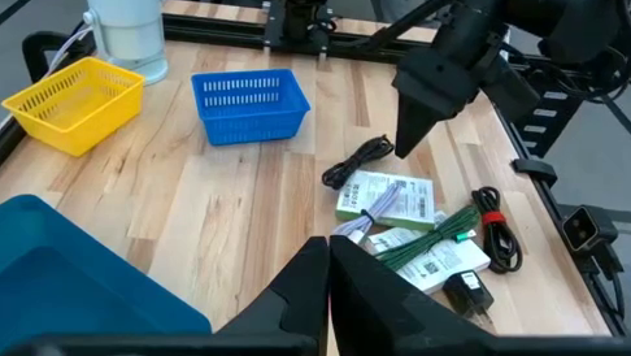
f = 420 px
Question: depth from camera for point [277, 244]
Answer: The depth is 48.1cm.

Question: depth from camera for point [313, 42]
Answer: The depth is 80.5cm.

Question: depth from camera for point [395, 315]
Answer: The depth is 6.5cm.

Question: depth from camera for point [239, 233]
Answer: The depth is 48.6cm.

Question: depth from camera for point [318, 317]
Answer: The depth is 6.5cm.

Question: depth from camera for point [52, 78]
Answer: The depth is 56.8cm.

